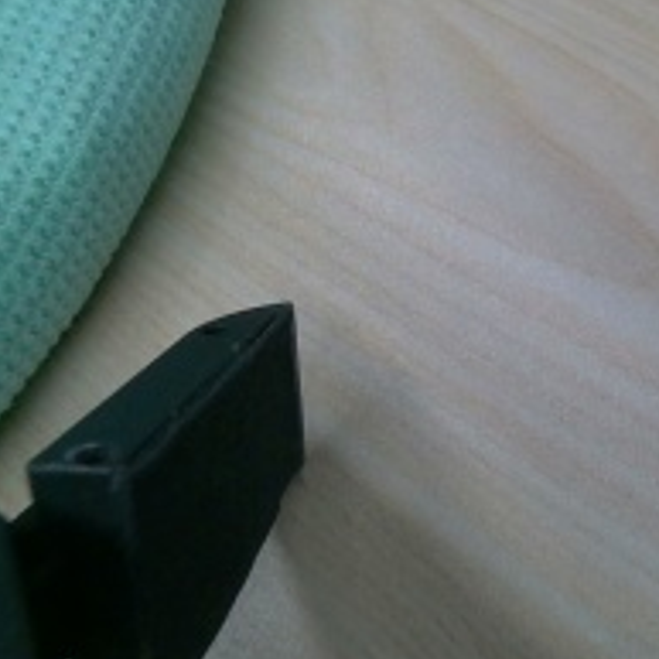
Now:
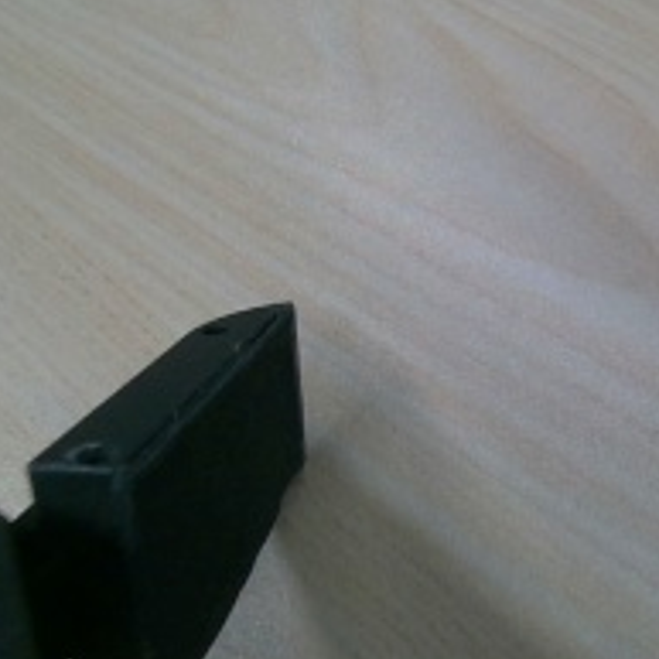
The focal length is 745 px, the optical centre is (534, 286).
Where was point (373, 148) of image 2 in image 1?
[383, 145]
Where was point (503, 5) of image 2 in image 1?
[513, 3]
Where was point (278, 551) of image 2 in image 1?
[283, 548]
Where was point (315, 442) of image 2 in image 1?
[322, 438]
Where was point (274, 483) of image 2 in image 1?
on the gripper
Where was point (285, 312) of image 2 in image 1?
on the gripper
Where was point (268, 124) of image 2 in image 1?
[278, 121]
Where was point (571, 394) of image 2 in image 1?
[580, 392]
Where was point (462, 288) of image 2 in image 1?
[471, 286]
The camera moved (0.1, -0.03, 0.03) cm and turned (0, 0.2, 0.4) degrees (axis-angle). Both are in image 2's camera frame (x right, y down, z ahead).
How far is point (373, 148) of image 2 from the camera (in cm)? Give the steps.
In image 1: (383, 145)
Lens distortion: small
Without the rotation = (383, 145) rotated by (0, -0.2, -0.4) degrees = (379, 146)
Shift in x = 379 - 373 = 6 px, too small to triangulate
Depth ≈ 12.9 cm
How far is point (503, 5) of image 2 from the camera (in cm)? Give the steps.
In image 1: (513, 3)
Lens distortion: small
Without the rotation = (513, 3) rotated by (0, -0.2, -0.4) degrees = (508, 3)
Shift in x = 508 - 503 = 5 px, too small to triangulate
Depth ≈ 14.5 cm
